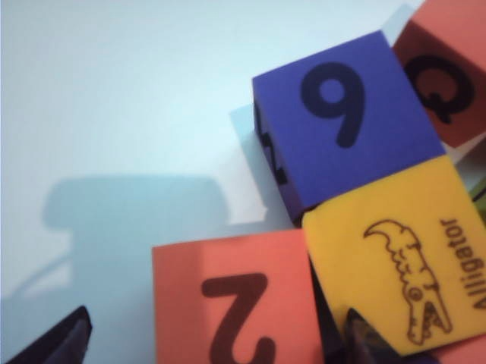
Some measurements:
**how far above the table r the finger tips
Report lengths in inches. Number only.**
2.4

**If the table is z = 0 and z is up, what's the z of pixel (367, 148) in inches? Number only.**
2.0

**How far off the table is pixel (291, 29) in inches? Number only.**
0.0

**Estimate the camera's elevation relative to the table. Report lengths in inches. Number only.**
6.4

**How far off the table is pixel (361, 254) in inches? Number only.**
2.0

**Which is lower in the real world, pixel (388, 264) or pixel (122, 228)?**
pixel (122, 228)

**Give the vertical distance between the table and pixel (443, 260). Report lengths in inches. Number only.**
2.0

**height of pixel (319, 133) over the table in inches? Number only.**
2.0

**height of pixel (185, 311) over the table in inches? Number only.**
2.0

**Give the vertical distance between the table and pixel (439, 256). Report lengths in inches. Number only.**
2.0

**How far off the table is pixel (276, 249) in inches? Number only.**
2.0

